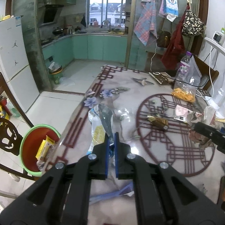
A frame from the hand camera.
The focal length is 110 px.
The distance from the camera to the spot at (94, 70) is 2.13m.
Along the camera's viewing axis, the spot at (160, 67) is 1.02m out.
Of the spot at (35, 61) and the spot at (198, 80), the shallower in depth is the spot at (198, 80).
